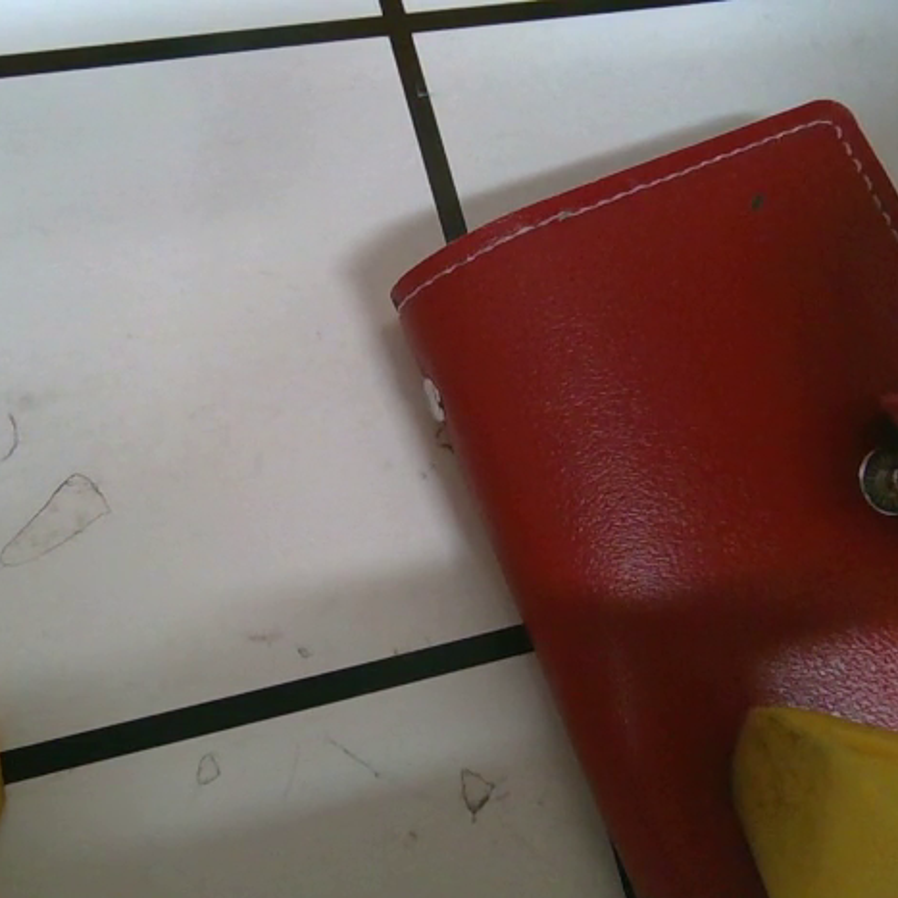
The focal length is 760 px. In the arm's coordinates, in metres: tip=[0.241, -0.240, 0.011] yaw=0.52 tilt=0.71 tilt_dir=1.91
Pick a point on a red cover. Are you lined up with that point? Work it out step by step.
Red cover: at (662, 350)
Going straight down, the gripper lands at: (352, 737)
Offset right in the picture ≈ 0.039 m
Offset up in the picture ≈ 0.049 m
Picture right, in the arm's axes = (cos(yaw), sin(yaw)) = (cos(0.52), sin(0.52)) = (0.868, 0.497)
Picture up, in the arm's axes = (-sin(yaw), cos(yaw)) = (-0.497, 0.868)
Move = offset right × picture right + offset up × picture up = 0.039 × (0.868, 0.497) + 0.049 × (-0.497, 0.868) = (0.009, 0.062) m
New position = tip + move = (0.241, -0.240) + (0.009, 0.062) = (0.250, -0.178) m
Distance to move = √(0.009² + 0.062²) = 0.063 m
Lined up (within 0.02 m)? 0.063 ≥ 0.02, so no
